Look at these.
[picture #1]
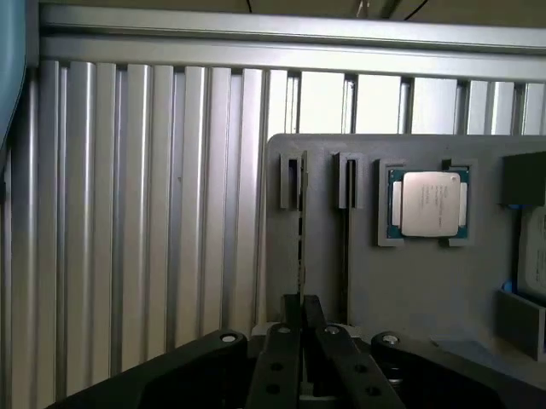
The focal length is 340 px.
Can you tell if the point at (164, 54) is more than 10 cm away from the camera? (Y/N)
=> Y
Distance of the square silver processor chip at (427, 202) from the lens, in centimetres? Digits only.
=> 21.5
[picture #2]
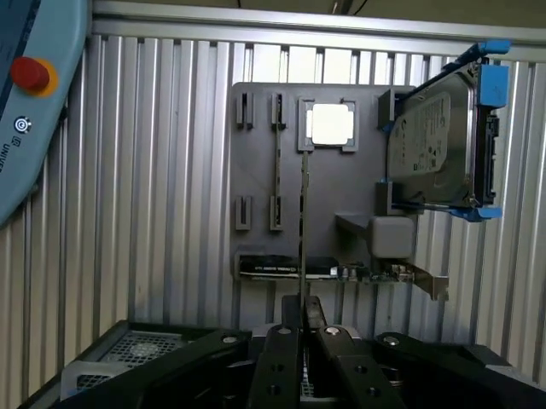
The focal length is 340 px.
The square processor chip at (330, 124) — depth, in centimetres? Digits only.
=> 35.3
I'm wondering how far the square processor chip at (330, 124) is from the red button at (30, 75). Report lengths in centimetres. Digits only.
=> 29.1
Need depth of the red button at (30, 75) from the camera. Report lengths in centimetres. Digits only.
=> 30.7
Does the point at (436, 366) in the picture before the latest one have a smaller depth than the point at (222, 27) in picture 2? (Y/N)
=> Y
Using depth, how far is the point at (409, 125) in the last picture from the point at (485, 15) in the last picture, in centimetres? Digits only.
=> 121.4
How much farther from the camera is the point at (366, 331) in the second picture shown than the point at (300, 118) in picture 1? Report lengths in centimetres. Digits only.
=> 15.4
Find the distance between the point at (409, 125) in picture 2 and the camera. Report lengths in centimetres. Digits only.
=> 31.0
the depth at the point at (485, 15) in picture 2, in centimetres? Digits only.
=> 116.3
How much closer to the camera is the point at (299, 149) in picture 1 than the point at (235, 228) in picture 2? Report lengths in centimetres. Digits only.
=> 14.4
